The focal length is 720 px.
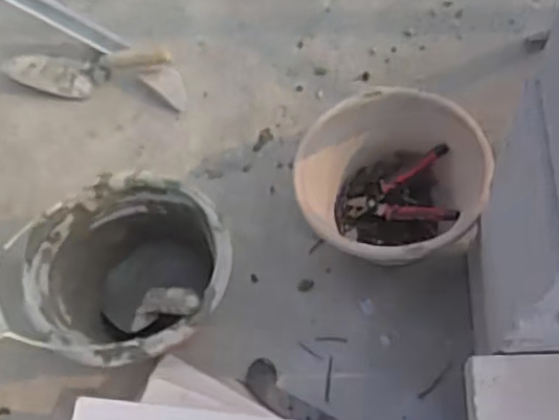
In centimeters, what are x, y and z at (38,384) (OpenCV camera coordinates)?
(-40.0, 29.2, 123.0)

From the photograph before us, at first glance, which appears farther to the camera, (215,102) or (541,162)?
(215,102)

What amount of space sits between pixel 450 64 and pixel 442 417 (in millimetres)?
664

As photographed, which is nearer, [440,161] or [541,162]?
[541,162]

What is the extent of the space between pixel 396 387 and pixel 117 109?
0.737m

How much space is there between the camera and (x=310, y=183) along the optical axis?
1.116m

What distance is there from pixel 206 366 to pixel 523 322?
0.624 m

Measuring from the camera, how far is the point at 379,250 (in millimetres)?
1048

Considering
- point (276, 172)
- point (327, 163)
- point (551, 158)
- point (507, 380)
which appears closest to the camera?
point (551, 158)

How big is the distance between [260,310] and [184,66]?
0.512 meters

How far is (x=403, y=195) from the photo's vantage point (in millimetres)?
1292

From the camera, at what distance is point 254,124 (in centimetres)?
137.1

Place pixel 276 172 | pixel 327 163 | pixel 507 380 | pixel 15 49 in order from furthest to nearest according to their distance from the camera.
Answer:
pixel 15 49 > pixel 276 172 > pixel 327 163 > pixel 507 380

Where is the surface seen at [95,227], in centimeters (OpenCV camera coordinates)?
(-29.0, 2.9, 117.1)

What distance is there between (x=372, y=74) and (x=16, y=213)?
0.711 metres

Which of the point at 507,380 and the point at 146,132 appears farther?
the point at 146,132

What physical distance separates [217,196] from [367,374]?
0.417m

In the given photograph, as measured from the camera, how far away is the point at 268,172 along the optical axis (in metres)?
1.337

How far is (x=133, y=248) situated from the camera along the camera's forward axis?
1.247 m

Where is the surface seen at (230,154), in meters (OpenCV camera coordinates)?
(-0.089, -0.103, 1.356)

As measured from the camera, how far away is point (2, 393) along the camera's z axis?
1.239 meters

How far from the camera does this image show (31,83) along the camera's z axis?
1.438m

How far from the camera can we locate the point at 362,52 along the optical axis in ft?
4.611
